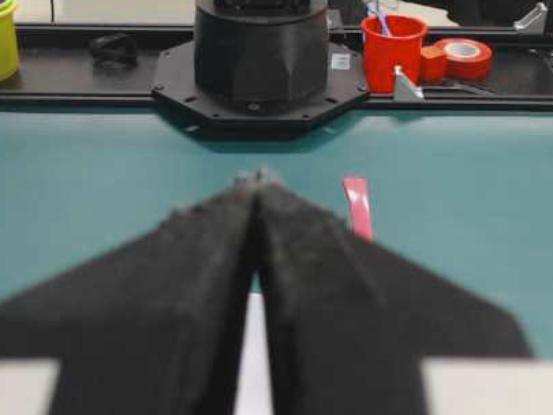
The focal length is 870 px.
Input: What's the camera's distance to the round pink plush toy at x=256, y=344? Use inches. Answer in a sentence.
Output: There isn't a round pink plush toy in this view.
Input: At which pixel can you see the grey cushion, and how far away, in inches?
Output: I can't answer that: there isn't a grey cushion in the photo.
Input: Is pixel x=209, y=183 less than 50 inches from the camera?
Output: yes
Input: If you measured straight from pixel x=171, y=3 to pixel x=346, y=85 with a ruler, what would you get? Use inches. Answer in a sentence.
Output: A string stretched from pixel x=171, y=3 to pixel x=346, y=85 would measure 26 inches.
